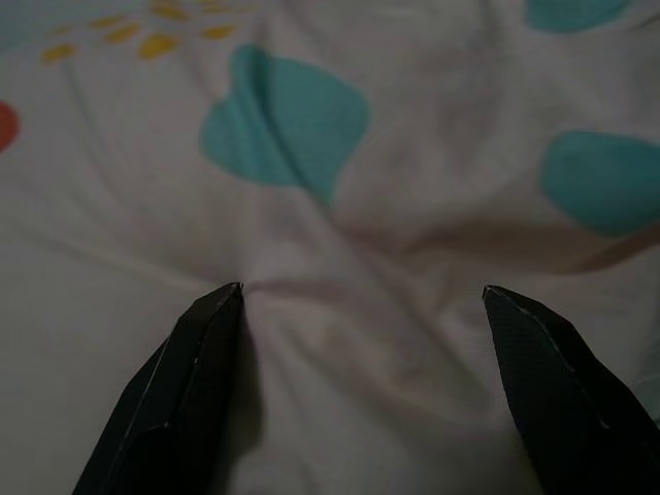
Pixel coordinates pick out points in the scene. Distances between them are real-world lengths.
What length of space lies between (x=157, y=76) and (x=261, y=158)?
0.043 m

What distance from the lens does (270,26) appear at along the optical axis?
13.1 centimetres

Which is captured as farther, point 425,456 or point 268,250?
point 268,250

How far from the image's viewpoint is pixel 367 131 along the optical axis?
0.383 ft

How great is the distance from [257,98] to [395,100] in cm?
4.0

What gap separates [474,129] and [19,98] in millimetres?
138

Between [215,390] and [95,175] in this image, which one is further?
[95,175]

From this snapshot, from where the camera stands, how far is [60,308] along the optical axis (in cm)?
10.2

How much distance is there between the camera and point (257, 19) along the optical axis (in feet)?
0.435

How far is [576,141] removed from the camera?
0.132 m

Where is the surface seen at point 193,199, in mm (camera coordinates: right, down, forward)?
(-37, -11, 109)

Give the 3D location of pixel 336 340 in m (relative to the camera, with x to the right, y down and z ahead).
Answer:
(0.001, 0.022, 0.093)

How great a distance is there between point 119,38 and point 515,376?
0.150m

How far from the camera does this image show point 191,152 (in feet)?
0.365

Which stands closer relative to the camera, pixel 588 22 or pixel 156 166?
pixel 156 166

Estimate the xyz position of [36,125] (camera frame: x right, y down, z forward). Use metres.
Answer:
(-0.085, -0.033, 0.118)

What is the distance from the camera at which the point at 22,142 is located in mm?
117

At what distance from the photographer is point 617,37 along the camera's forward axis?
143mm

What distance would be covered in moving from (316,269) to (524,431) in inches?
2.27

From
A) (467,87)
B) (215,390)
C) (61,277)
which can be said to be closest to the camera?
(215,390)

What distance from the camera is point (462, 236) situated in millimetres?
117

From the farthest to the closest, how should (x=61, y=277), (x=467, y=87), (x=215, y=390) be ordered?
(x=467, y=87) > (x=61, y=277) > (x=215, y=390)

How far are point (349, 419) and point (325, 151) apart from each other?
0.223 feet
